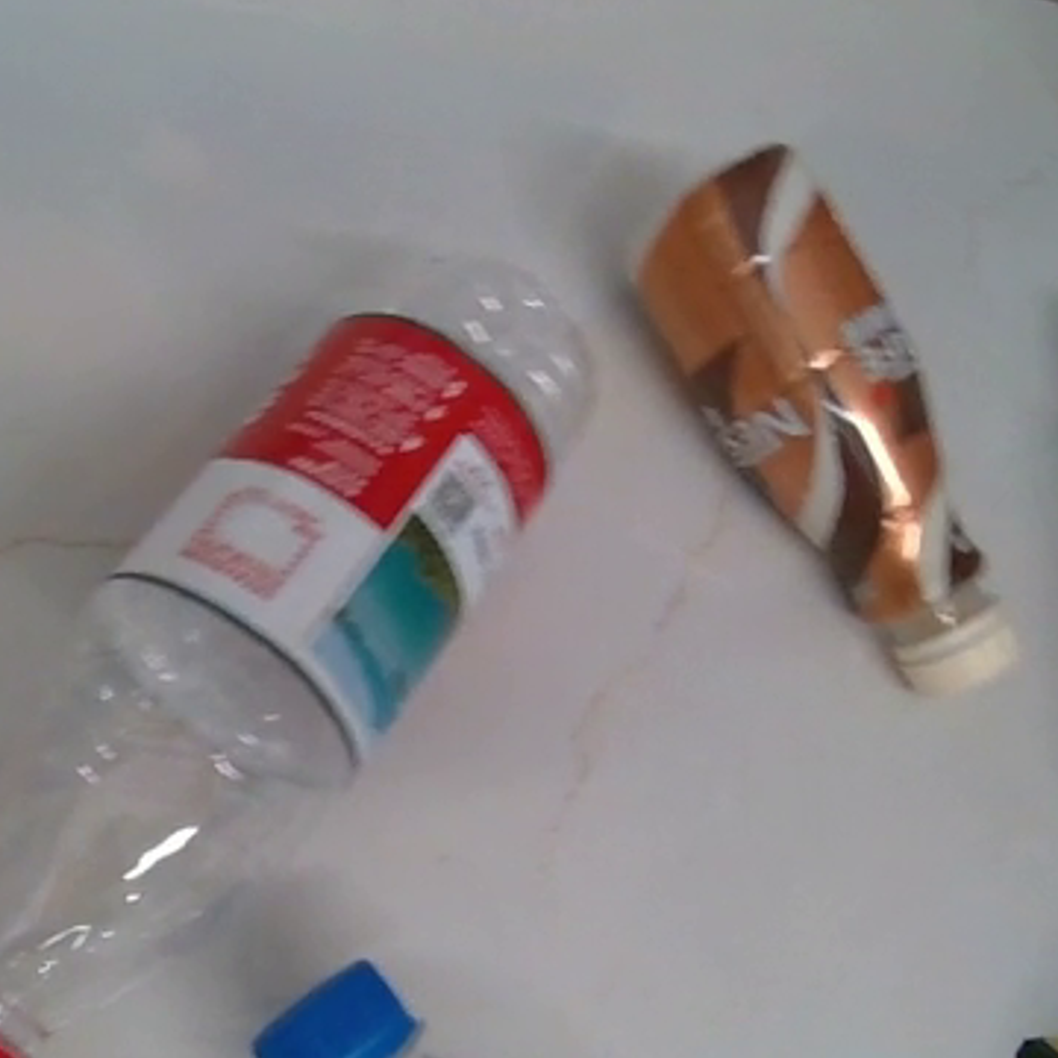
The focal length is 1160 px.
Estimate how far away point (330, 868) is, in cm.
27.1
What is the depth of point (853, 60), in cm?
46.1
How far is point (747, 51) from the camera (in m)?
0.439
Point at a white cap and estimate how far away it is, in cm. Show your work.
Pixel: (974, 653)
Opposite edges: (904, 678), (1013, 635)
Size in pixels = sqrt((1013 - 904)**2 + (678 - 635)**2) = 117 px
Physical size ~ 3.2 cm
Distance from the camera = focal length * physical size / size in pixels = 1160 * 3.2 / 117 = 31.7 cm
